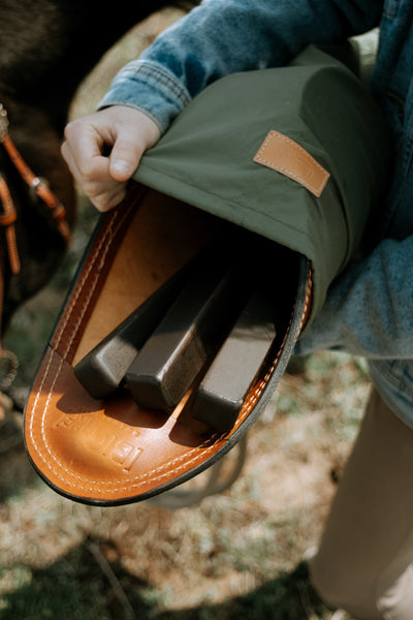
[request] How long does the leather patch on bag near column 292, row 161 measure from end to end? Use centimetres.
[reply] Best guess, 6 centimetres.
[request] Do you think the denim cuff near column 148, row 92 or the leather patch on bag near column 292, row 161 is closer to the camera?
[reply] Going with the leather patch on bag.
